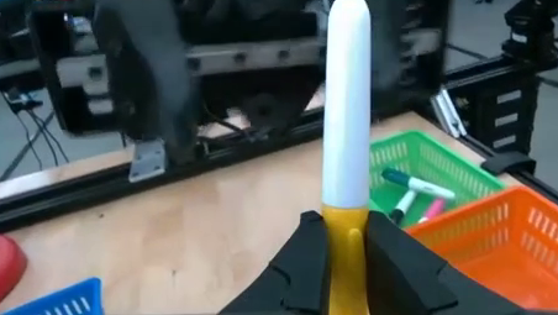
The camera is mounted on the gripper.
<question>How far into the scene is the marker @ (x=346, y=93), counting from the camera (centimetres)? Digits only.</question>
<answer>9.7</answer>
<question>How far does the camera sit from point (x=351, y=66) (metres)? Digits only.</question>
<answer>0.096</answer>
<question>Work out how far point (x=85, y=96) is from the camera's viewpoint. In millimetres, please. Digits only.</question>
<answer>175</answer>
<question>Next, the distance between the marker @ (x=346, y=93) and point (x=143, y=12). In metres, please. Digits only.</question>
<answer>0.099</answer>
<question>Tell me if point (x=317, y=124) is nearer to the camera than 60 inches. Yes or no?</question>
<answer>Yes.</answer>
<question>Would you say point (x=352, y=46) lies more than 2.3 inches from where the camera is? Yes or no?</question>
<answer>Yes.</answer>
